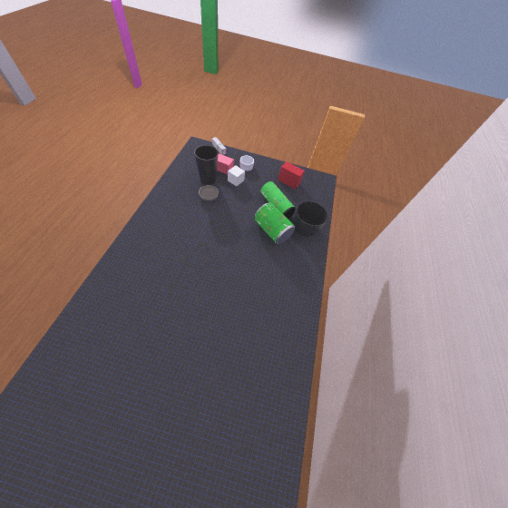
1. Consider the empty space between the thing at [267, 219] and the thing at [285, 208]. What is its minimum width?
0.4 in.
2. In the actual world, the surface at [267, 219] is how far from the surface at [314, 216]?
7.1 in.
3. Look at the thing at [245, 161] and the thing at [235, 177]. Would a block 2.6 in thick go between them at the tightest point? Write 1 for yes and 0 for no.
0
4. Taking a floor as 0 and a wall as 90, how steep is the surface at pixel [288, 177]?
89 deg.
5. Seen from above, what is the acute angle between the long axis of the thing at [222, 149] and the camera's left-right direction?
56 deg.
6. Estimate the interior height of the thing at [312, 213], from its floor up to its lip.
2.6 in.
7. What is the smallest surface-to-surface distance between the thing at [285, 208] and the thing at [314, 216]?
0.4 in.
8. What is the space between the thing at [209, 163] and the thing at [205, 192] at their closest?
0.8 in.
